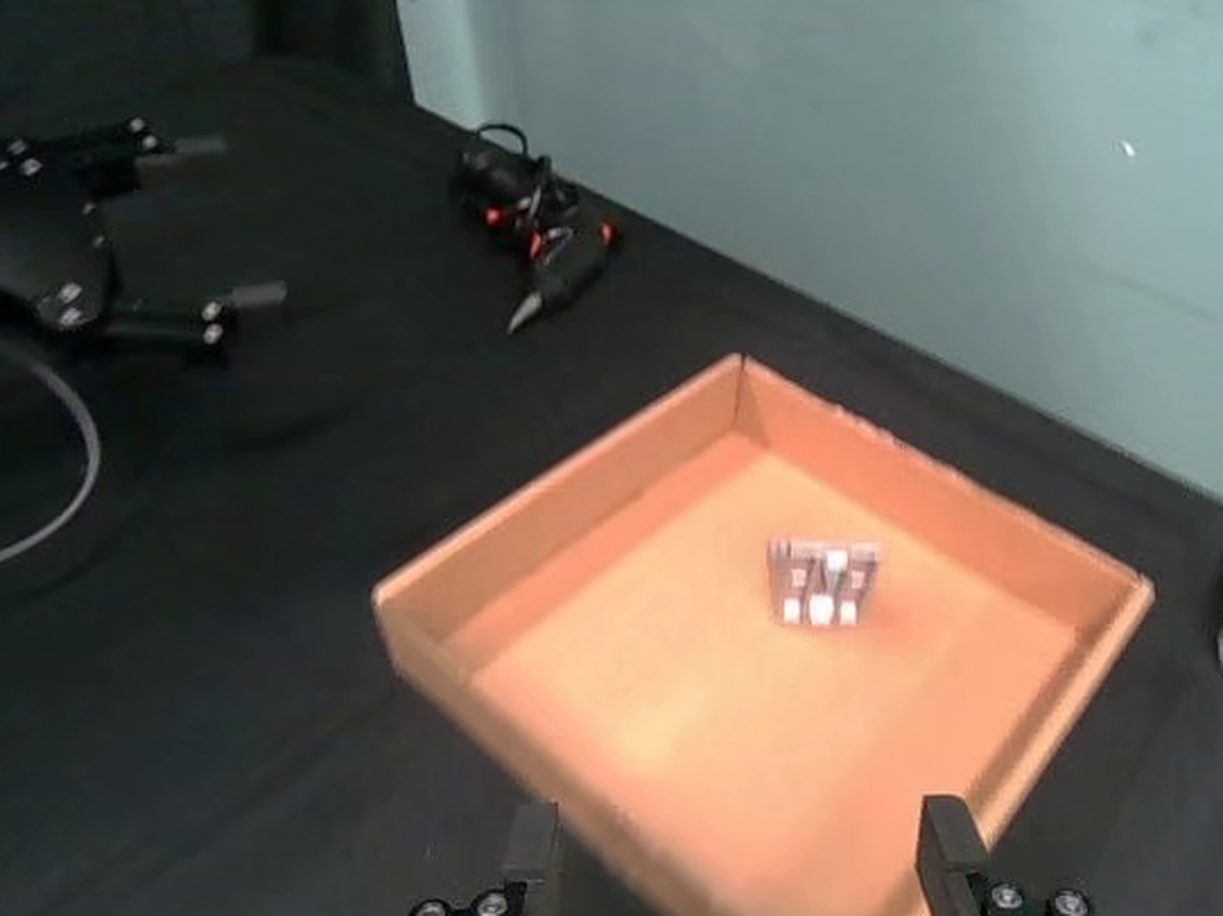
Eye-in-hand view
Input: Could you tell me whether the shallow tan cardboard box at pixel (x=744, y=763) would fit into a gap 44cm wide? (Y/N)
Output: Y
